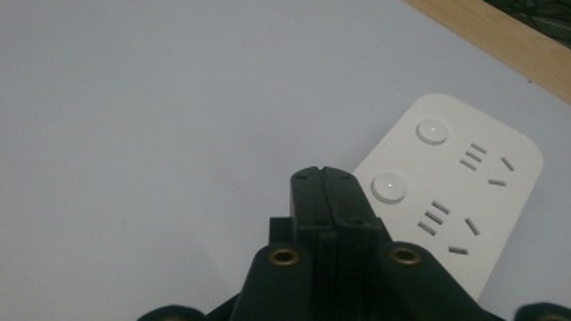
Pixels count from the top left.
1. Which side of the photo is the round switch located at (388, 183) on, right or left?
right
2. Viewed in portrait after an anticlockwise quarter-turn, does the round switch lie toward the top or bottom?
top
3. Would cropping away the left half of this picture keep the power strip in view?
yes
